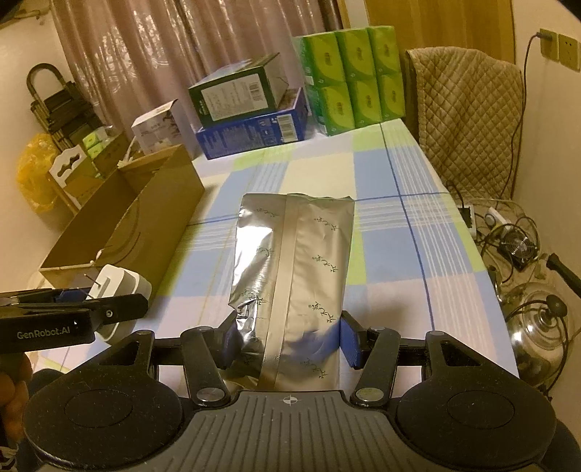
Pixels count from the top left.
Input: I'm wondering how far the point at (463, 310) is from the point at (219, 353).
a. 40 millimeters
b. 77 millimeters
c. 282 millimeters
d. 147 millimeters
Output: c
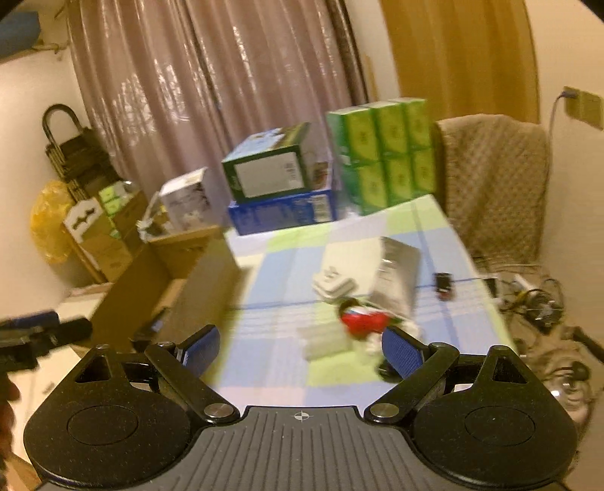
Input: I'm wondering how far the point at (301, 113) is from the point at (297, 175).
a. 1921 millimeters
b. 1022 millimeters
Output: b
